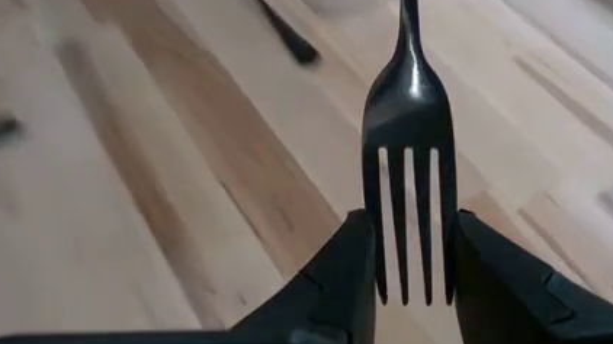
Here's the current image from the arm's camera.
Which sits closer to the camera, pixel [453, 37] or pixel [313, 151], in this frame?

pixel [313, 151]

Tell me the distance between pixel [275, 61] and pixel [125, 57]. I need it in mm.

roughly 99 mm

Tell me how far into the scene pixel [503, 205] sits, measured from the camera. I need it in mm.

roughly 268 mm

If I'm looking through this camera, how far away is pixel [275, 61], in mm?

roughly 329 mm

